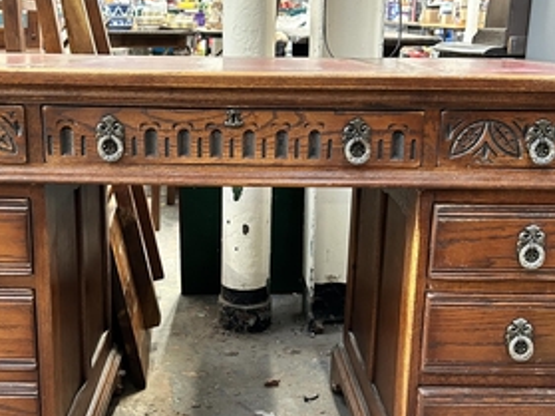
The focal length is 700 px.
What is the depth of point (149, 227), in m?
2.396
